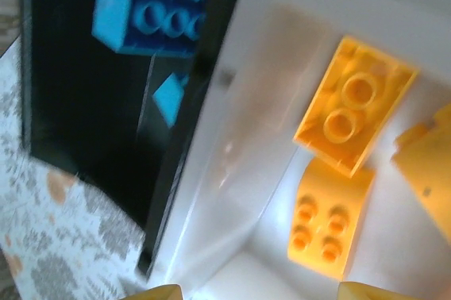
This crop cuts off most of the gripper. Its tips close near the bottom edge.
Is the closest approach of the TCP's axis to the white container at <237, 171> within 10 millimeters? Reply YES or NO.
NO.
Along the direction of approach, how far does the white container at <237, 171> lie ahead of the tips?
46 millimeters along the approach axis.
Align with the black container at <88, 108>: left or right?
Left for the black container at <88, 108>.
How far should the fingers shift up or down, in the wrist frame, to be in line with the black container at <88, 108>?
That's 30 millimeters up, gripper frame.
